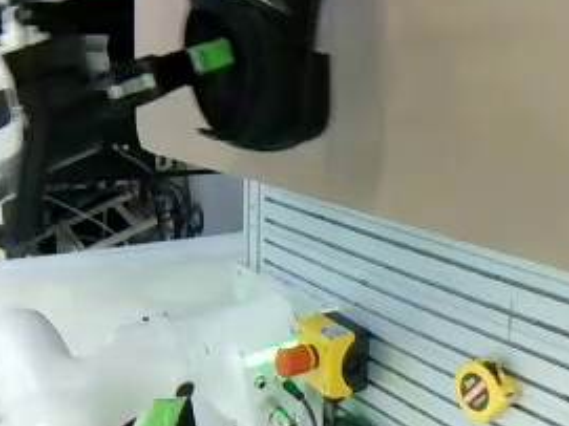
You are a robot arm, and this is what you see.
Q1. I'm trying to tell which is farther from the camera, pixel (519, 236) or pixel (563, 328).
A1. pixel (563, 328)

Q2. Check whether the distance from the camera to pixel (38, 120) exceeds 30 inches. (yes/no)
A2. No

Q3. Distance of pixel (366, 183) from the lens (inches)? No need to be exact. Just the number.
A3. 25

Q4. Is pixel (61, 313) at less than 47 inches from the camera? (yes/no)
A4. No

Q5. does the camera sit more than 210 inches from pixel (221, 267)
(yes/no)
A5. No

